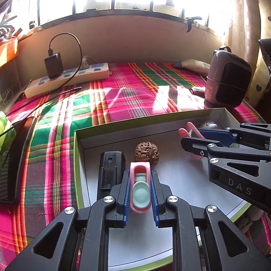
- quick q: the power strip at pixel (67, 80) farther from cam than the walnut at pixel (147, 153)?
(A) No
(B) Yes
- (B)
- Hey, which is nearer the camera, the spot at (222, 101) or the spot at (137, 171)?
(A) the spot at (137, 171)
(B) the spot at (222, 101)
- (A)
- From the camera, how far is the spot at (162, 144)?
(A) 25.6 cm
(B) 16.8 cm
- (B)
- distance camera the spot at (108, 167)
(A) 11.9 cm
(B) 28.3 cm
(C) 18.3 cm
(D) 7.7 cm
- (A)
- Would the spot at (165, 116) be more than 26 cm from the camera in this shot?
(A) No
(B) Yes
- (A)
- Estimate the camera's range to the spot at (52, 97).
(A) 25.1 cm
(B) 12.3 cm
- (A)
- What is the distance between the walnut at pixel (147, 153) and the power strip at pixel (67, 80), measured point to point?
(A) 28.4 cm
(B) 17.1 cm
(C) 47.1 cm
(D) 10.3 cm
- (A)
- How far back from the lens is the spot at (132, 180)?
(A) 10.7 cm
(B) 19.9 cm
- (A)
